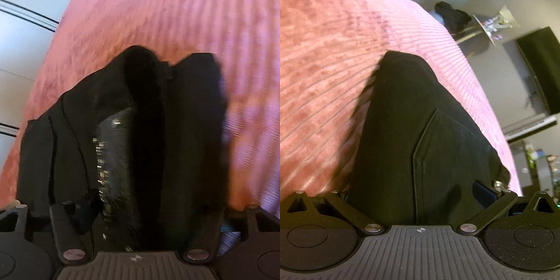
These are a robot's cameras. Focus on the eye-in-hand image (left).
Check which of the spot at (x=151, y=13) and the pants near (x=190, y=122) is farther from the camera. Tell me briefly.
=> The spot at (x=151, y=13) is farther.
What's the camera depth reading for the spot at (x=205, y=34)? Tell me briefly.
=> 14.7 centimeters.
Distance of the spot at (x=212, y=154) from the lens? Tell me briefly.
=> Somewhere near 11.3 centimeters.
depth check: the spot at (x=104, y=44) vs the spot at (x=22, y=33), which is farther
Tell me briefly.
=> The spot at (x=22, y=33), by depth.
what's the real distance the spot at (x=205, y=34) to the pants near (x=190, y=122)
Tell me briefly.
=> About 8.6 centimeters, straight-line.
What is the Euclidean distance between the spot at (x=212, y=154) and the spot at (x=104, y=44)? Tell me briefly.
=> Around 23.7 centimeters.
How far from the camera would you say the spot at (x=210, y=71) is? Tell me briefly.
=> The spot at (x=210, y=71) sits about 12.1 centimeters away.
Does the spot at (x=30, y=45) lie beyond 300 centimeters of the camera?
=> no
